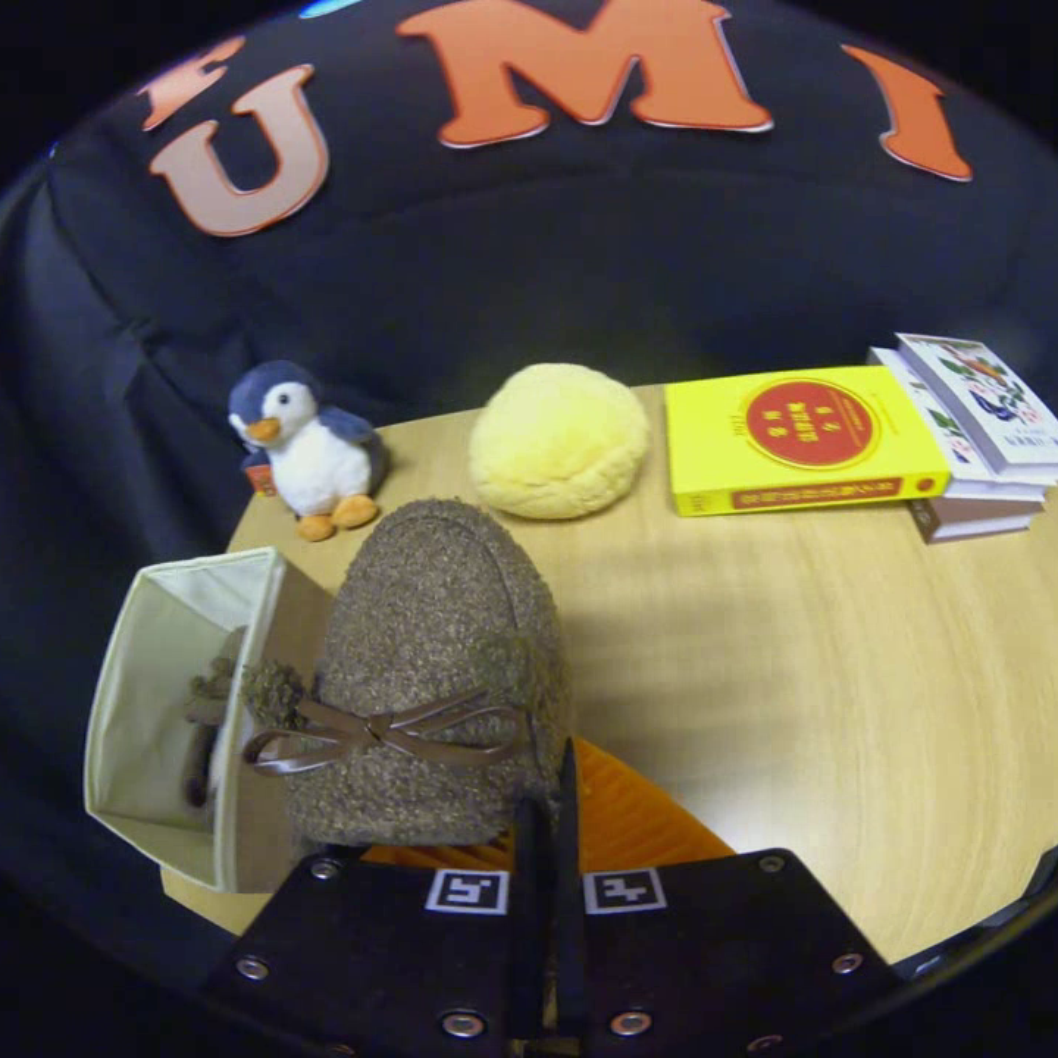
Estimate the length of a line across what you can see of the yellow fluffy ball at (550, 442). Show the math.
Physical size ≈ 15.7 cm
Endpoints: (468, 442), (651, 442)
Apparent size = 651 - 468 = 183 px
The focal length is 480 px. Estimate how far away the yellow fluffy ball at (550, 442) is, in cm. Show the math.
Distance = focal length · physical size / apparent size = 480 · 15.7 / 183 = 41.2 cm
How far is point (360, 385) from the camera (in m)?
0.72
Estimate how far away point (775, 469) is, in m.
0.37
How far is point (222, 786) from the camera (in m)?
0.18
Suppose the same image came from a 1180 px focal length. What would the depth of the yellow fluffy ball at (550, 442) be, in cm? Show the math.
Distance = focal length · physical size / apparent size = 1180 · 15.7 / 183 = 101.2 cm
